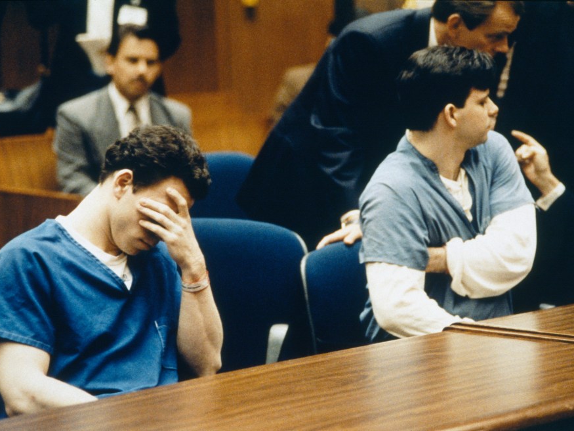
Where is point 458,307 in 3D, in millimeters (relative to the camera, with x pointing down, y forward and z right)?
(217, 4096, 402)

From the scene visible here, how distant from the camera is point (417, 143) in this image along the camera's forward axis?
419 cm

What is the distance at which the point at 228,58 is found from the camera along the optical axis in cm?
1063

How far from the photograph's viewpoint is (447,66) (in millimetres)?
4112

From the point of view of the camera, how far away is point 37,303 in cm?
303

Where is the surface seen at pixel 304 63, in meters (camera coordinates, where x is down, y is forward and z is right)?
(-0.98, 11.21, 0.11)

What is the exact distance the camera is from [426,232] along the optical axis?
4.03 meters

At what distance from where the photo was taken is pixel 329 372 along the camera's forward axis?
2.90m

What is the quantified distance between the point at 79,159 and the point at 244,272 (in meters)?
2.63

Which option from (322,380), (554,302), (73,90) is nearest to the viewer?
(322,380)

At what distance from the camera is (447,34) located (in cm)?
490

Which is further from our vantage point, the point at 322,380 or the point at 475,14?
the point at 475,14

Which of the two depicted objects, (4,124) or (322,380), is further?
(4,124)

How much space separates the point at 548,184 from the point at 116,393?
77.0 inches

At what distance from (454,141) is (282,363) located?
127 centimetres

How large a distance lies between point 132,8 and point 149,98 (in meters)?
0.40

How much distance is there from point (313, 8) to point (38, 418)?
8.83 metres

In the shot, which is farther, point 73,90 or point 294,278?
point 73,90

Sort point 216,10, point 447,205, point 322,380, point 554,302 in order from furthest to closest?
point 216,10, point 554,302, point 447,205, point 322,380

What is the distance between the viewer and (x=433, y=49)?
13.6 ft

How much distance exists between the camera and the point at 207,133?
1046cm

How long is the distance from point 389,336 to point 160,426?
1685mm

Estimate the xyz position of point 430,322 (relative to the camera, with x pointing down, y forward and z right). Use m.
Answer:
(0.24, 3.83, 0.31)
